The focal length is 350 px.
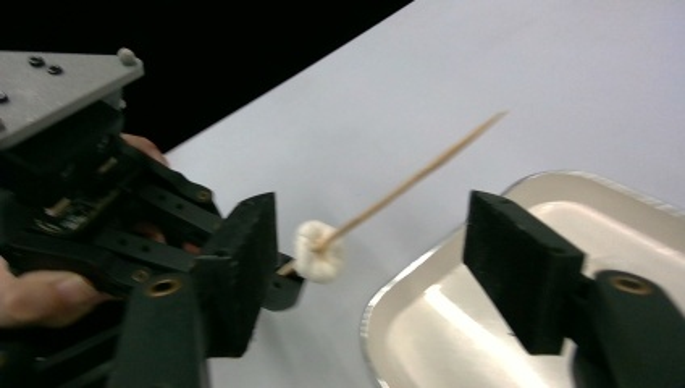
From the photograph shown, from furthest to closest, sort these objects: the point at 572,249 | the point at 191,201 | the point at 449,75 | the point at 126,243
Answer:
the point at 449,75
the point at 191,201
the point at 126,243
the point at 572,249

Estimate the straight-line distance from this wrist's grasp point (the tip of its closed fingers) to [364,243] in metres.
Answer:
0.120

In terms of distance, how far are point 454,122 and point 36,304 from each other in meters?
0.277

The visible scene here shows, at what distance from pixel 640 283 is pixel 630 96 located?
23.3 cm

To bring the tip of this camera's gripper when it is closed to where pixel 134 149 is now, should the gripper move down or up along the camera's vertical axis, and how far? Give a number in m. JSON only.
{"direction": "up", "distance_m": 0.028}

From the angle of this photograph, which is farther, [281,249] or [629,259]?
[281,249]

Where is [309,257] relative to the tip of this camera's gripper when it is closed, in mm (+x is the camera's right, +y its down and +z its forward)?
(-21, 18, 20)

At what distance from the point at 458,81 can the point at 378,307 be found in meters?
0.230

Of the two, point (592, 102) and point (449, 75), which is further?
point (449, 75)

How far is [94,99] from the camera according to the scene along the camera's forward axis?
0.425 ft

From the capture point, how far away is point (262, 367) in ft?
0.641

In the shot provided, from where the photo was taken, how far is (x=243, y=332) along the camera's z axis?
0.076m

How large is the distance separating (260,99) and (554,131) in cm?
33.6

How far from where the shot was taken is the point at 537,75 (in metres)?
0.284

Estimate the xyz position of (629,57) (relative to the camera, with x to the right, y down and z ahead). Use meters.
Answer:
(0.214, -0.101, 0.260)

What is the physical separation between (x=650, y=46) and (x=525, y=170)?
152 mm

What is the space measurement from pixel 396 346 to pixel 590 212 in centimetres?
12.4

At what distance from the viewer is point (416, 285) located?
185mm

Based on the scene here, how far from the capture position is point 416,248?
0.213 m

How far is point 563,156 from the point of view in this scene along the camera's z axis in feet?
0.722

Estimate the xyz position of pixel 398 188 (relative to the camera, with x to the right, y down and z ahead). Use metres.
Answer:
(0.038, -0.003, 0.234)

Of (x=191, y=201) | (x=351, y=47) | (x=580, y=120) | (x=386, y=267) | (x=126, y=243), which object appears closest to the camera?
(x=126, y=243)

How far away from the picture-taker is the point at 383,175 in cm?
26.8

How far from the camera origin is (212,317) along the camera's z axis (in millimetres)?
70

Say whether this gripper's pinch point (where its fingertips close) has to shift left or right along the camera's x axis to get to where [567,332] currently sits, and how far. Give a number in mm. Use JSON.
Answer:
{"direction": "right", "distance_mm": 37}

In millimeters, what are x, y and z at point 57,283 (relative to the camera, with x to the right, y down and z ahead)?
(-120, 38, 147)

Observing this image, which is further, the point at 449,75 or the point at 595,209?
the point at 449,75
